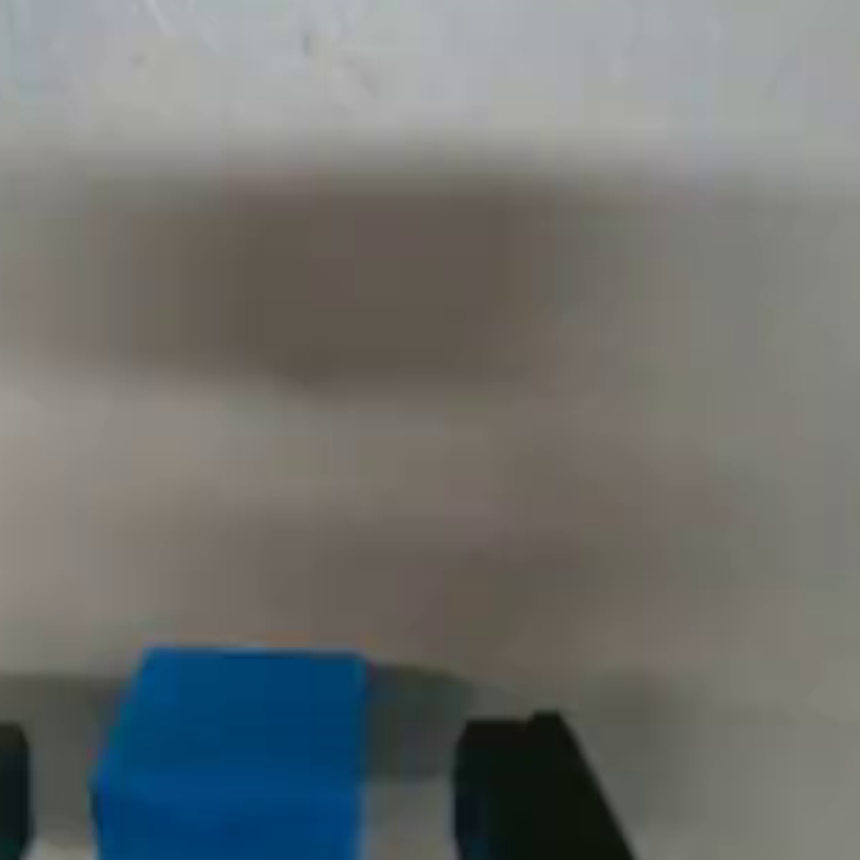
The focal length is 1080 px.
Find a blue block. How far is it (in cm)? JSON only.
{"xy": [233, 766], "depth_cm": 14.0}
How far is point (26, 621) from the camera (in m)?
0.172
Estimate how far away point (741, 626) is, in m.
0.166
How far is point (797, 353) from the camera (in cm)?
15.4
